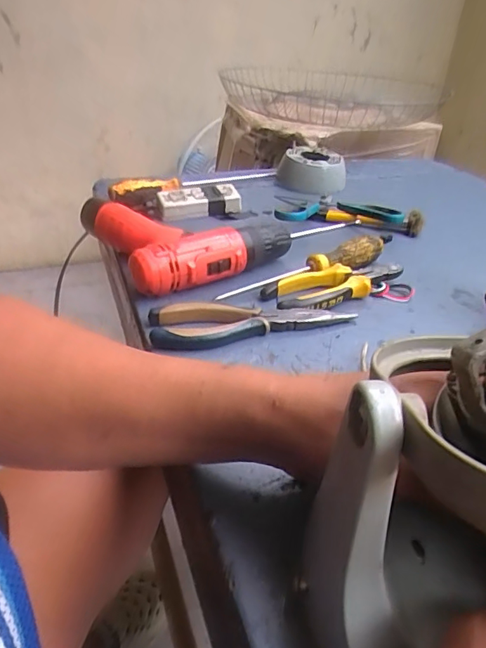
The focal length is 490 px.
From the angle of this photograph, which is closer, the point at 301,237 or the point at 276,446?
the point at 276,446

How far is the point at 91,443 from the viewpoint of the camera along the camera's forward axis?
28.6 cm

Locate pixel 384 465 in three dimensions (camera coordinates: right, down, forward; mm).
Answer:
(48, 48, 167)

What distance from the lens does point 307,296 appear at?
1.572 ft

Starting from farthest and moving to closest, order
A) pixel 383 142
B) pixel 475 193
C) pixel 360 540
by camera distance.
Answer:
pixel 383 142 → pixel 475 193 → pixel 360 540

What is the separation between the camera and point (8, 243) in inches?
73.88

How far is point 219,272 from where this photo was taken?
50.6cm

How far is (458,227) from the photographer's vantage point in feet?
2.879

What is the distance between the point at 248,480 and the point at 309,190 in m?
0.548

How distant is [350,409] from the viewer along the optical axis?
18.4 centimetres

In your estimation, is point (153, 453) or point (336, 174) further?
point (336, 174)

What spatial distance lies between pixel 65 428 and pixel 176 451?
0.212 feet

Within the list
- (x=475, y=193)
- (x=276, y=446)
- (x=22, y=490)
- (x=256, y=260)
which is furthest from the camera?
(x=475, y=193)

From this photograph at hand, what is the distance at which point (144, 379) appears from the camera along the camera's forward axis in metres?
0.277

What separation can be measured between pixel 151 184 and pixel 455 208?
0.521 meters

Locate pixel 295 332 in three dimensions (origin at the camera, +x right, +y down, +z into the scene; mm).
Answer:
(49, 8, 452)

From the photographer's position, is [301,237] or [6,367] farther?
[301,237]

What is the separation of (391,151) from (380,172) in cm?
13.0

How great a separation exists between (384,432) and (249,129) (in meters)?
1.009

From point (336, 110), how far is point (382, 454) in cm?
97.5

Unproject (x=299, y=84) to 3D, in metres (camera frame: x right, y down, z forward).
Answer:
(0.173, -0.740, 1.520)

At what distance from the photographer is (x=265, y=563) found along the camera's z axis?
27.6 centimetres

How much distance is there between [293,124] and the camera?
1.066 meters
